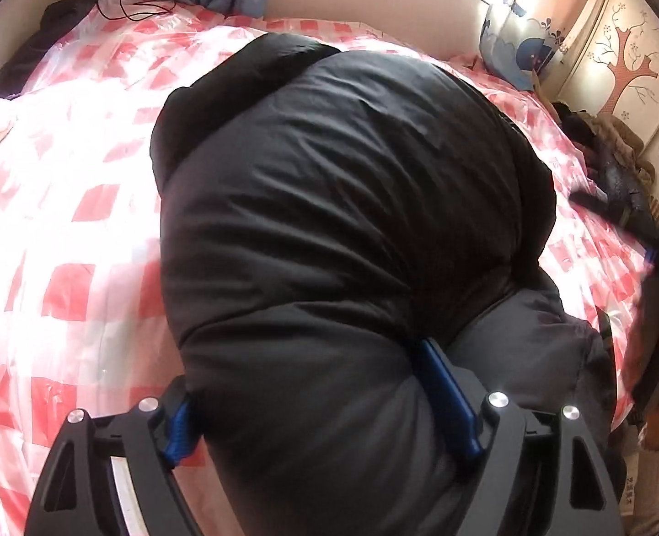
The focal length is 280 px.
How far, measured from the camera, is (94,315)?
159 mm

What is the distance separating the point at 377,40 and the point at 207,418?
91.2 cm

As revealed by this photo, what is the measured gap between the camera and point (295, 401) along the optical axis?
7.3 cm

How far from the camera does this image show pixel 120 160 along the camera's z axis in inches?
10.22

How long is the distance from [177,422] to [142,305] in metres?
0.143

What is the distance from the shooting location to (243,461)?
0.072m

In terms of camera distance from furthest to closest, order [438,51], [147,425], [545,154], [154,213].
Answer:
[438,51] > [545,154] > [154,213] > [147,425]

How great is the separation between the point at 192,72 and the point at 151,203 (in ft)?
1.190

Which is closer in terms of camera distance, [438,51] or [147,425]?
[147,425]

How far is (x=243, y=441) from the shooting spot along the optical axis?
0.241 ft

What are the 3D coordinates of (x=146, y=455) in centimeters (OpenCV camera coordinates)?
(-4.6, 4.7, 4.8)

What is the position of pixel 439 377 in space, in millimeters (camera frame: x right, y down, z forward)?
(40, 40, 92)

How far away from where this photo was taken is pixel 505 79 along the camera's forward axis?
73.4cm

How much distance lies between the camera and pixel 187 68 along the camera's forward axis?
15.38 inches

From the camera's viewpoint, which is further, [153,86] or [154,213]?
[153,86]

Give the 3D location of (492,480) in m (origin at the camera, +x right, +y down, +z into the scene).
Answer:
(0.038, 0.048, 0.042)

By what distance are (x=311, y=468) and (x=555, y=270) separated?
0.451 meters

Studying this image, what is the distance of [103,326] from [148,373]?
5.6cm

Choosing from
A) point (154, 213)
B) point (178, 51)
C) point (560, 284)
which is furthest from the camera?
point (178, 51)

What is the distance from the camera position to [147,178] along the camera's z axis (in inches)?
9.77

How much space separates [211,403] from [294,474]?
1.38 inches

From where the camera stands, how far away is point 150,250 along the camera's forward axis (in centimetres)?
20.1

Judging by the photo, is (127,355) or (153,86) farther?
(153,86)
